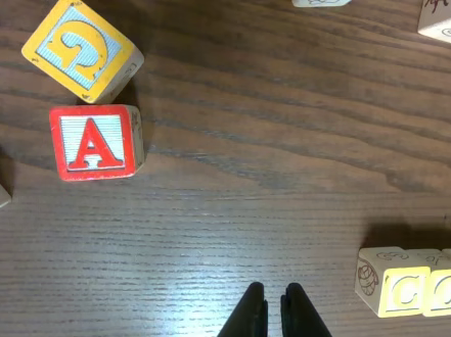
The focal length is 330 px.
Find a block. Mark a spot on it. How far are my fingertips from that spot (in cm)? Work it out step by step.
Where the fingertips would meet: pixel (269, 301), depth ≈ 9.5 cm
Block: pixel (78, 49), depth ≈ 12.7 cm
Forward = object depth - fingertip depth = 12.7 - 9.5 = 3.2 cm
Right of the fingertips ≈ -7.4 cm
Down from the fingertips ≈ -8.6 cm
Distance = sqrt(forward^2 + right^2 + down^2) = sqrt(3.2^2 + (-7.4)^2 + (-8.6)^2) = 11.8 cm
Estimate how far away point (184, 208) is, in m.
0.179
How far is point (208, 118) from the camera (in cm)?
17.3
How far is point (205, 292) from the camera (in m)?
0.192
